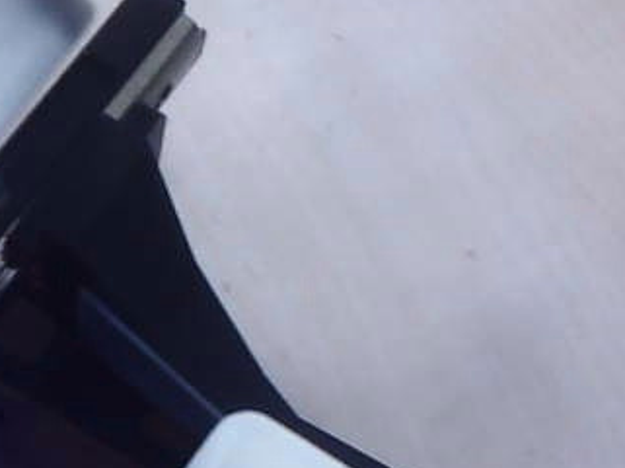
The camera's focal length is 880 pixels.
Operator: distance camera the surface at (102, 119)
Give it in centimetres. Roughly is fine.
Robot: 13
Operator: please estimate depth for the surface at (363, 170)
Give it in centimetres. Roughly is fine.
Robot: 23
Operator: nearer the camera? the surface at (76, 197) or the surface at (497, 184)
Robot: surface at (76, 197)
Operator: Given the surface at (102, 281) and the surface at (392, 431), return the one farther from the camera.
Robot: surface at (392, 431)
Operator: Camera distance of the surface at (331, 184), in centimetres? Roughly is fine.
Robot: 23
